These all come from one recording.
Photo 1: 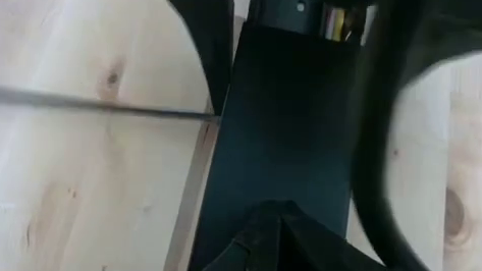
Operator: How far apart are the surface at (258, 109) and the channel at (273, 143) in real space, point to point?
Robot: I get 1.3 centimeters.
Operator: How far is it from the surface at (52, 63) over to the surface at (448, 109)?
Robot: About 19.0 centimeters, straight-line.
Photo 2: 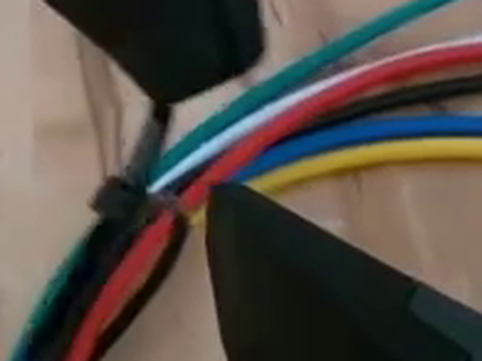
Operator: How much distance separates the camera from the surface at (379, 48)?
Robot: The surface at (379, 48) sits about 23.0 centimeters away.
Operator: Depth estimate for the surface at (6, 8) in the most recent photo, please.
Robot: Approximately 25.0 centimeters.
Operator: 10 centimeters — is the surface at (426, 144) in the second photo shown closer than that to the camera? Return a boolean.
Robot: false
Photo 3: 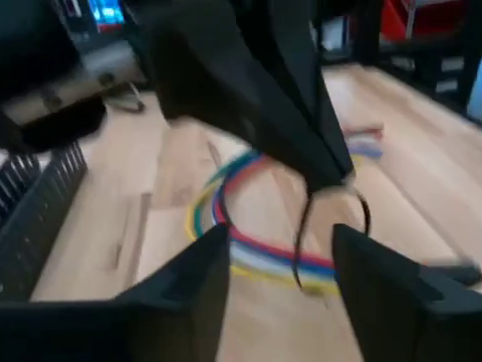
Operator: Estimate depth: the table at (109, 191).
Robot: The table at (109, 191) sits about 33.7 centimeters away.
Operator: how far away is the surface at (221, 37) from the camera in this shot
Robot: Depth: 11.2 centimeters.
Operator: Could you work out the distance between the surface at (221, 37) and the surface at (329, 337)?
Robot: I'd say 16.1 centimeters.
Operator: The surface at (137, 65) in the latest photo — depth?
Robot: Estimated at 13.0 centimeters.
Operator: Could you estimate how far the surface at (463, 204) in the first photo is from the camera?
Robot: Close to 14.7 centimeters.
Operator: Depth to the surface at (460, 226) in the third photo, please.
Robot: Looks like 23.7 centimeters.
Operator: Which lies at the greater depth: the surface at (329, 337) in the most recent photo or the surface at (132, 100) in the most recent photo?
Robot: The more distant is the surface at (132, 100) in the most recent photo.
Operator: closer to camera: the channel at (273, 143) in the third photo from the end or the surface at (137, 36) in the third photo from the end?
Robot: The channel at (273, 143) in the third photo from the end is closer.
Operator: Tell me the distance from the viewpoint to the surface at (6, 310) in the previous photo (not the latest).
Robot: 19.0 centimeters.
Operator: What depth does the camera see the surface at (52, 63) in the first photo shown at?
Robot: 15.5 centimeters from the camera.
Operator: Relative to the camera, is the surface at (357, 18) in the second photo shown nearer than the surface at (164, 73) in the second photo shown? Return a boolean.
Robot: false
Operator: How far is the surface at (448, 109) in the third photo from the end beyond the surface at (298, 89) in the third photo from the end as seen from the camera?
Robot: The surface at (448, 109) in the third photo from the end is 4.4 centimeters farther back.
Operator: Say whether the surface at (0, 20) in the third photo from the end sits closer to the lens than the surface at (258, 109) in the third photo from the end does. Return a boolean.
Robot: false
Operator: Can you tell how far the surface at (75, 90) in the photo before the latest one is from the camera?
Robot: About 22.8 centimeters.
